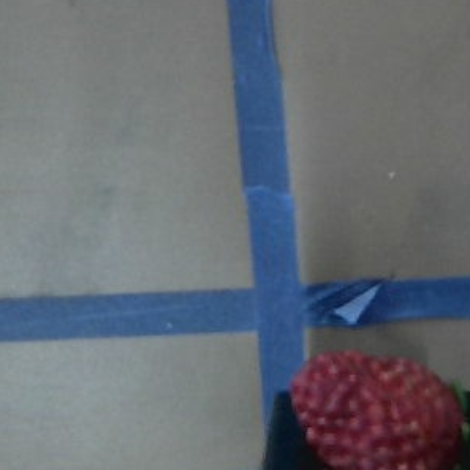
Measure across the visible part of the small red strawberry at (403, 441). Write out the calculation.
Physical size: about 3.0 cm
Opposite edges: (307, 441), (461, 441)
Apparent size = 461 - 307 = 154 px
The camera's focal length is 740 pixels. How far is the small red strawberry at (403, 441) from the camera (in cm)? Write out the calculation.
Distance from the camera = focal length * physical size / apparent size = 740 * 3.0 / 154 = 14.4 cm
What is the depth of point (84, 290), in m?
0.163
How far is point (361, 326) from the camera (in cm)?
16.3
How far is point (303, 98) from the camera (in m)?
0.155
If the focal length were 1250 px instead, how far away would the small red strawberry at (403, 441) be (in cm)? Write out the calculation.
Distance from the camera = focal length * physical size / apparent size = 1250 * 3.0 / 154 = 24.4 cm
